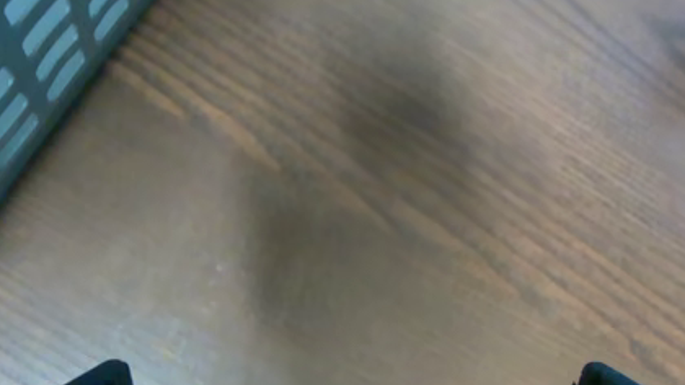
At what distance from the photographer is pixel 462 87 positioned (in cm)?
35.3

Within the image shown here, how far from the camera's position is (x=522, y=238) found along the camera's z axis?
330 mm

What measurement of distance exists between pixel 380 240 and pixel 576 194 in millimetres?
141

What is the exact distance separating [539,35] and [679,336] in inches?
8.85

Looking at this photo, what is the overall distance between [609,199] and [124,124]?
309 mm

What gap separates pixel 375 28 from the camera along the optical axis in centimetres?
35.1

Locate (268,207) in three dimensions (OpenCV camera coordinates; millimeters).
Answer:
(-42, 9, 301)

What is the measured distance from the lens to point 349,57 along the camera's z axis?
340mm

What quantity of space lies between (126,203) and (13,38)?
0.383 feet

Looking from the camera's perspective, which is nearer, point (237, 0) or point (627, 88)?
point (237, 0)

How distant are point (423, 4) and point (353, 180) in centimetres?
14.0

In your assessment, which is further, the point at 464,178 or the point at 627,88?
the point at 627,88

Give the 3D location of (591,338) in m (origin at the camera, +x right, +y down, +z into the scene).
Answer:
(0.154, 0.090, 0.321)

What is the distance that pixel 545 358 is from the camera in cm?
31.1

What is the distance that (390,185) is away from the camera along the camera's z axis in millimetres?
321

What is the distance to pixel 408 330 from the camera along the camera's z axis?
0.978 ft

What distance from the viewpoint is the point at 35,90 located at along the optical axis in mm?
221

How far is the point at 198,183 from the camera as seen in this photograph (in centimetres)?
29.6

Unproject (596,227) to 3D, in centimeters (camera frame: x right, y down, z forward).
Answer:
(16.7, 2.3, 34.5)

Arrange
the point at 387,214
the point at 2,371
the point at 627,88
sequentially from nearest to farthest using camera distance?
the point at 2,371, the point at 387,214, the point at 627,88

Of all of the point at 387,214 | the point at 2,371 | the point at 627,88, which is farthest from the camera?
the point at 627,88

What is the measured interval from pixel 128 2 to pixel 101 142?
76 mm

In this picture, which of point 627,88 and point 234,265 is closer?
point 234,265
